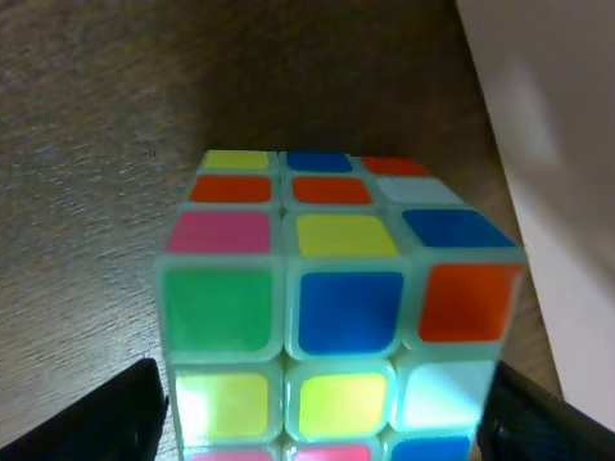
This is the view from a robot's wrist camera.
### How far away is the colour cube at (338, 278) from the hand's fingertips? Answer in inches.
1.7 inches.

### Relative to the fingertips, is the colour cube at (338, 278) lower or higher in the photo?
Higher.

